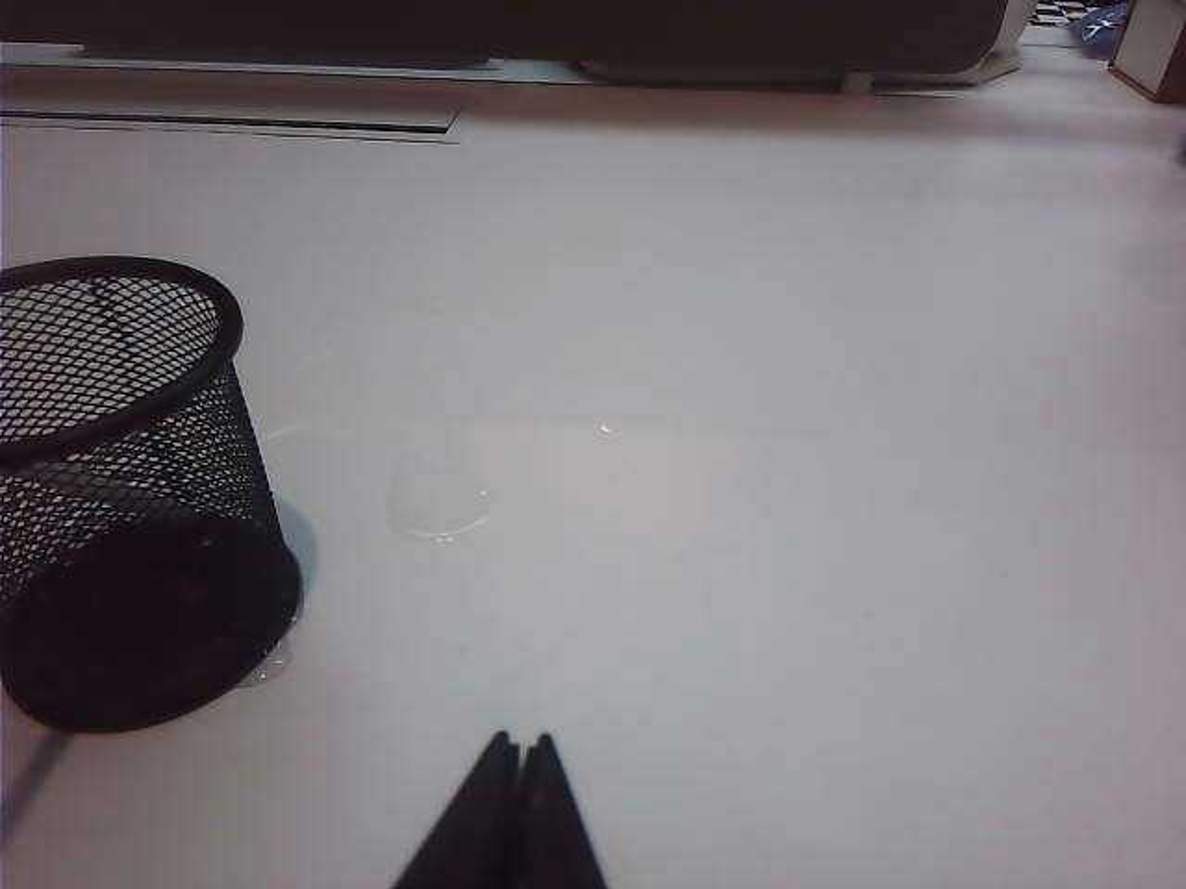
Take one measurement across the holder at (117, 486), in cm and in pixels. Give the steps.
Actual size ≈ 12.8 cm
Edges: (151, 260), (151, 725)
Apparent size = 725 - 260 = 465 px
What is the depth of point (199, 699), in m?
0.235
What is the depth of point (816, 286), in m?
0.444
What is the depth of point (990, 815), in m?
0.216
